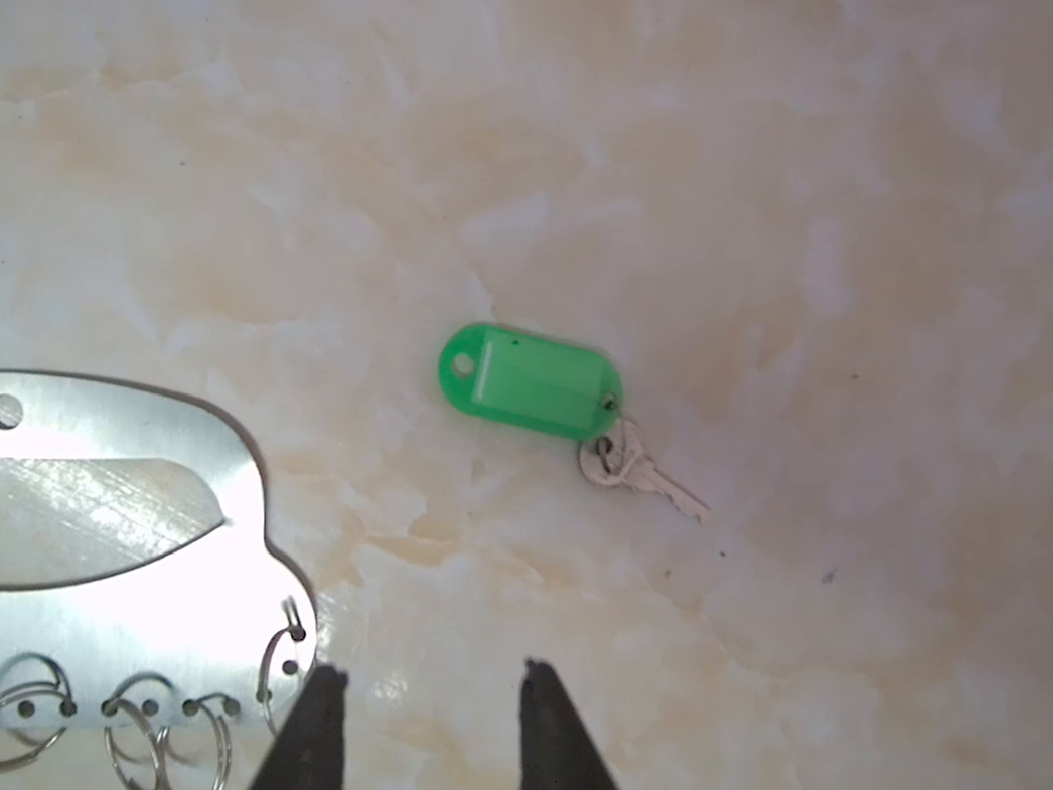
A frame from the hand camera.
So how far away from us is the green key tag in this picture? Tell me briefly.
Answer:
Looks like 17.2 centimeters.
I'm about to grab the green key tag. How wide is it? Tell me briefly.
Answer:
It's about 2.2 centimeters across.
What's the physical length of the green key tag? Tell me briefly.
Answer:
I make the green key tag about 4.9 centimeters.
